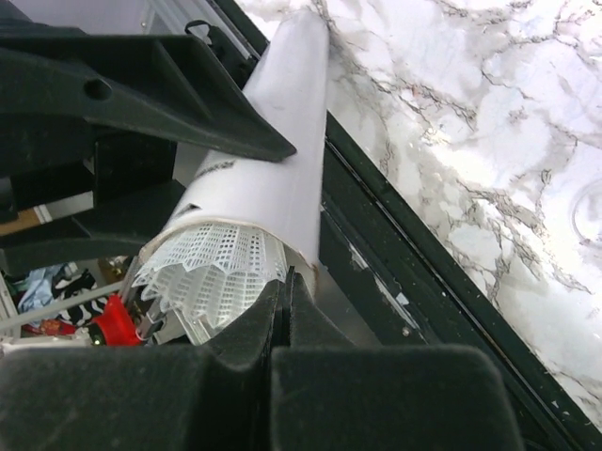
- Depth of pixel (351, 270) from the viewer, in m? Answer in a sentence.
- From the viewpoint of this photo, pixel (351, 270) is 0.505 m away.
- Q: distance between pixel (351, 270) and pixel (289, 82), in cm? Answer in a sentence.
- The Euclidean distance from pixel (351, 270) to pixel (289, 82) measures 31.3 cm.
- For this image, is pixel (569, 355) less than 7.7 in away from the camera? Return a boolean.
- false
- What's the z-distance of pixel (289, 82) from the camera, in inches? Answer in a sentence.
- Pixel (289, 82) has a depth from the camera of 9.6 in.
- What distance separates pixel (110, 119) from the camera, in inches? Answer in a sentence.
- From the lens, pixel (110, 119) is about 5.7 in away.
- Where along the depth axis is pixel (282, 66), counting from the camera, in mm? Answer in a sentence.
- The z-distance from the camera to pixel (282, 66) is 267 mm.
